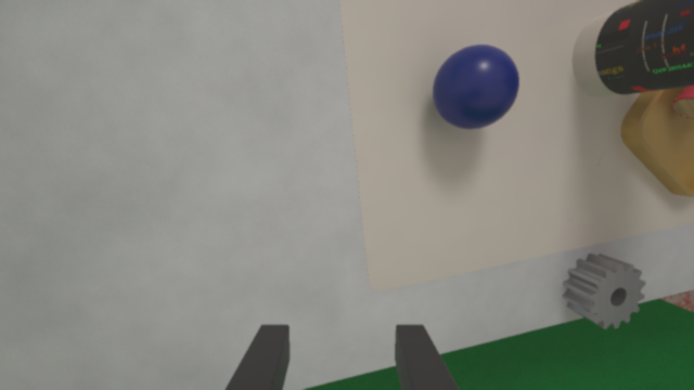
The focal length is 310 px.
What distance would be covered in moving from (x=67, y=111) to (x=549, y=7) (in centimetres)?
27.1

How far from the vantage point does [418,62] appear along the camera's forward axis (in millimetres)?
179

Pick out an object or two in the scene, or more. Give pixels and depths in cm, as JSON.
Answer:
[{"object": "ball", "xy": [475, 87], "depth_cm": 14.6}, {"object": "gear", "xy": [598, 289], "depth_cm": 21.0}]

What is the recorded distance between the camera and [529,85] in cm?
19.7

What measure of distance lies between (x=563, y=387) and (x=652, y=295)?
446 mm

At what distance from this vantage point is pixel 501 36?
187 millimetres

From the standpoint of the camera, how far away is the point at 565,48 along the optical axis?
19.8 cm

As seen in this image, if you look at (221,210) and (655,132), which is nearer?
(221,210)

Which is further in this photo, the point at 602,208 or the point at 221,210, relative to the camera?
the point at 602,208

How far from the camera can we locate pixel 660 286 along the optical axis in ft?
0.834

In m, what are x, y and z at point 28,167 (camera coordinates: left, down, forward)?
(0.150, -0.013, 0.146)

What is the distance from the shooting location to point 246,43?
6.22 inches

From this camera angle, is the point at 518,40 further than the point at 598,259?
No

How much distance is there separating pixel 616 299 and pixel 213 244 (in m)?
0.275

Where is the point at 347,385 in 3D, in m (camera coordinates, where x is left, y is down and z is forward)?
(-0.001, 0.384, 0.624)

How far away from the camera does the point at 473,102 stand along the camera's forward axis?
5.88 inches

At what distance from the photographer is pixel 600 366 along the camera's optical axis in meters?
0.611

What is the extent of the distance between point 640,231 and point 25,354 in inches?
15.85
